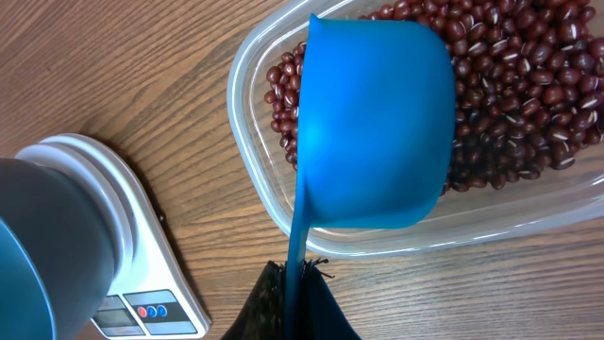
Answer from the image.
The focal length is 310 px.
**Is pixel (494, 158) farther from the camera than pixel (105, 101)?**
No.

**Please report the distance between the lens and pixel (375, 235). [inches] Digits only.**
5.5

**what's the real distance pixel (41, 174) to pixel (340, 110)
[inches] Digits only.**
9.2

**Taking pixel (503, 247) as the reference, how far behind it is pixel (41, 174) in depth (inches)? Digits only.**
1.2

